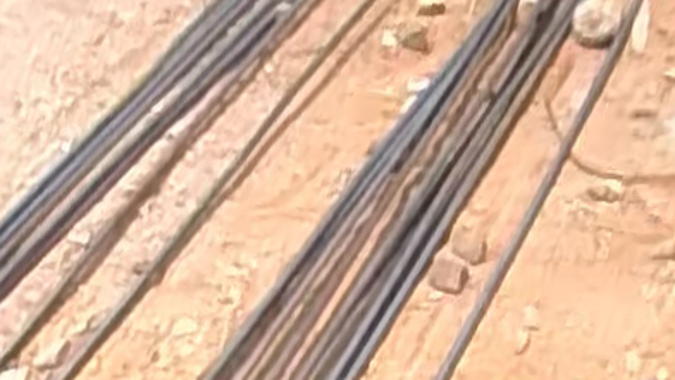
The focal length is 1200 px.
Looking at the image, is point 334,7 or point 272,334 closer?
point 272,334

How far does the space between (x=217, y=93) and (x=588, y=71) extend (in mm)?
309

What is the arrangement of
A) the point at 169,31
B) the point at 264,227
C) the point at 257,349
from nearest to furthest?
the point at 257,349
the point at 264,227
the point at 169,31

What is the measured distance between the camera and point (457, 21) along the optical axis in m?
1.047

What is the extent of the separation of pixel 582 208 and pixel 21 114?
435mm

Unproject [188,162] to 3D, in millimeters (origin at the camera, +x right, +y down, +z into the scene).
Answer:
(-112, -21, 909)

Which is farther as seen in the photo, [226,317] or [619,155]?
[619,155]

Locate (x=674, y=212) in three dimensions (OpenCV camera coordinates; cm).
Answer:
(25.5, 1.7, 90.8)

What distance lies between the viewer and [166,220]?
868mm

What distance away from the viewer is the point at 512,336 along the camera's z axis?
81.3 centimetres

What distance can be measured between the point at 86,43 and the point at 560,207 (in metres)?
0.398

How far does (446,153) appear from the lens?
36.74 inches

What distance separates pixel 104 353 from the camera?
0.775 meters

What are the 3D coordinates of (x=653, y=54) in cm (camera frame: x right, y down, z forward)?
(26.9, -11.5, 103.2)

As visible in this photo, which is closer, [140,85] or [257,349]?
[257,349]

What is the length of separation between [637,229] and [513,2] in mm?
256

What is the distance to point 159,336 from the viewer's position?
79.1 centimetres

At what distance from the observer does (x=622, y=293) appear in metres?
0.861

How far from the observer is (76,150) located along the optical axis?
89.9cm

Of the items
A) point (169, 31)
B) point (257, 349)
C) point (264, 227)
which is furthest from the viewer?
point (169, 31)

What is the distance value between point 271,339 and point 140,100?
0.243 m

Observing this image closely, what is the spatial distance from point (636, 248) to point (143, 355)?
37.1 centimetres

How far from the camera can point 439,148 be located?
0.935 metres
